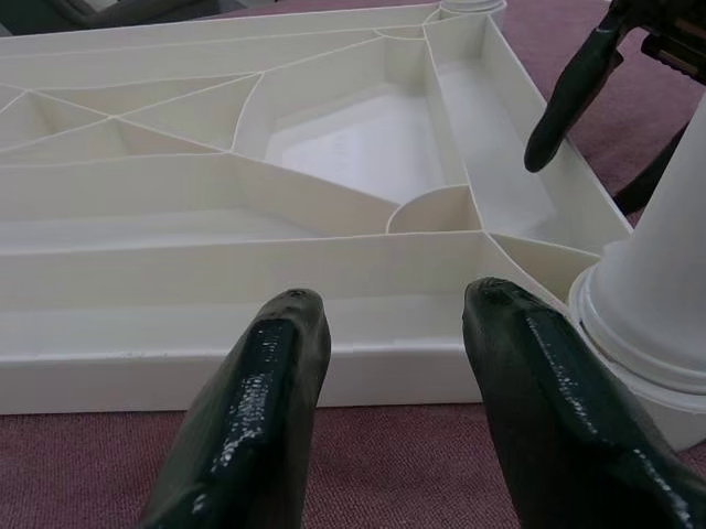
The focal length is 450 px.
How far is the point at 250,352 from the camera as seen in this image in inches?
2.59

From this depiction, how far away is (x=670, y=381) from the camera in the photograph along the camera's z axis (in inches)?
4.01

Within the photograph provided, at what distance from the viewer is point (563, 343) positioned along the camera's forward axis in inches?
2.63

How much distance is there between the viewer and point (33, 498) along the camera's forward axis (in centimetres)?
12.8

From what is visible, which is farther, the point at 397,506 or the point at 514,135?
the point at 514,135

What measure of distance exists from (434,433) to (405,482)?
1.6cm

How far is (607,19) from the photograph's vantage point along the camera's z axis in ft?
0.623

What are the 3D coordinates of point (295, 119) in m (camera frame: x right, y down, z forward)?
(-0.039, -0.087, 0.273)

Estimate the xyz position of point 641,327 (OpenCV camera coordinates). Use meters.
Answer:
(0.065, 0.015, 0.103)

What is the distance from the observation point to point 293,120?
0.272 meters

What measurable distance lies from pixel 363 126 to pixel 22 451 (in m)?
0.217

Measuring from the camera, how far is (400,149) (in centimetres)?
24.7

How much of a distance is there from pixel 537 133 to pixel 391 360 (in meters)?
0.124

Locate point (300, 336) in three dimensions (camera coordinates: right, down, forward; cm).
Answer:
(-0.9, 1.2, 7.1)

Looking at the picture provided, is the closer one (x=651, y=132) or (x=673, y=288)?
(x=673, y=288)

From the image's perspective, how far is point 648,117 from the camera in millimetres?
260

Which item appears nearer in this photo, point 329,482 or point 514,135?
point 329,482

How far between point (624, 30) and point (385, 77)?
14.3 cm

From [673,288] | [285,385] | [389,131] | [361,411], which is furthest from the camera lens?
[389,131]

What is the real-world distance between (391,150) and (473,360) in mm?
173

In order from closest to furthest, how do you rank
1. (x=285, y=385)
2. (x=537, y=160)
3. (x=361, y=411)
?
(x=285, y=385)
(x=361, y=411)
(x=537, y=160)

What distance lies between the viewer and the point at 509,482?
76 mm
